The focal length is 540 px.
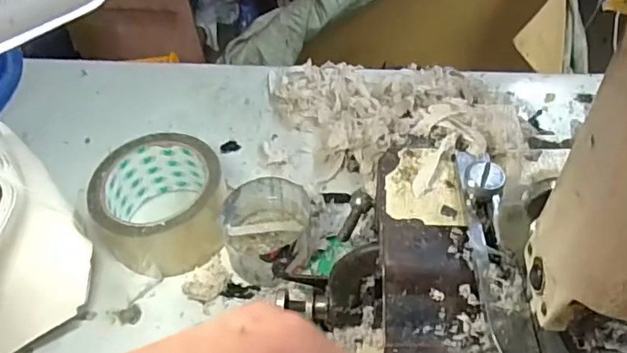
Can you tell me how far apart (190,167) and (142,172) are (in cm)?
4.0

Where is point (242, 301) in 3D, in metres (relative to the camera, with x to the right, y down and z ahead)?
(-0.054, 0.095, 0.412)

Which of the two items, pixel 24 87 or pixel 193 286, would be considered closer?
pixel 193 286

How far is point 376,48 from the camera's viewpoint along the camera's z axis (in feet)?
4.001

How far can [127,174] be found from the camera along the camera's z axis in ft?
1.443

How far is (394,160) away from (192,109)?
303 millimetres

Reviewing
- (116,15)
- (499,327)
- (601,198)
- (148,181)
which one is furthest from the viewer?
(116,15)

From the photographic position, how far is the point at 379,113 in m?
0.498

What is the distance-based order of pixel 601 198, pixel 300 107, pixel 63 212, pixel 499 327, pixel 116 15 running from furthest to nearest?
1. pixel 116 15
2. pixel 300 107
3. pixel 63 212
4. pixel 499 327
5. pixel 601 198

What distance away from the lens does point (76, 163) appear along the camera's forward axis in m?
0.508

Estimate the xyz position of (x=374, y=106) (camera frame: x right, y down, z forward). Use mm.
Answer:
(57, -66, 504)

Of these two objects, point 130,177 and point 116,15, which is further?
point 116,15

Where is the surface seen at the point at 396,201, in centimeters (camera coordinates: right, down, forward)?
(4.5, 1.3, 29.0)

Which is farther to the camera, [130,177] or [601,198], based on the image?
[130,177]

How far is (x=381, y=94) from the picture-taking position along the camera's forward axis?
515mm

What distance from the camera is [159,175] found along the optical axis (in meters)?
0.465

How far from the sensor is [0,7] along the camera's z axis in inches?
6.21

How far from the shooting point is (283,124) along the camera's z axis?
528 millimetres

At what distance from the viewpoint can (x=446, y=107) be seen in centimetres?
33.5

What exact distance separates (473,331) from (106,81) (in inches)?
19.04

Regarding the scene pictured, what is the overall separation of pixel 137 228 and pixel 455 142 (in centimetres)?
22.7

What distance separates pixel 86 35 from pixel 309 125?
4.179 feet

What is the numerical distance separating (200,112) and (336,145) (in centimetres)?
15.8
